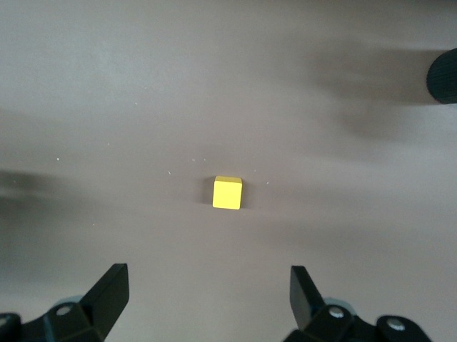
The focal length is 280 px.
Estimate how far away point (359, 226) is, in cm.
55.9
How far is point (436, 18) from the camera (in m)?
0.479
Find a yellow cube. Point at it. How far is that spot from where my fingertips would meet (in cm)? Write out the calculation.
Where the fingertips would meet: pixel (212, 272), depth ~ 16.4 cm
Yellow cube: pixel (228, 192), depth ~ 50.1 cm
Forward = object depth - fingertip depth = 50.1 - 16.4 = 33.7 cm
Right of the fingertips ~ 0.7 cm
Down from the fingertips ~ -2.2 cm
Distance = sqrt(forward**2 + right**2 + down**2) = sqrt(33.7**2 + 0.7**2 + (-2.2)**2) = 33.8 cm
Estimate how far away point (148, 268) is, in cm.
58.2
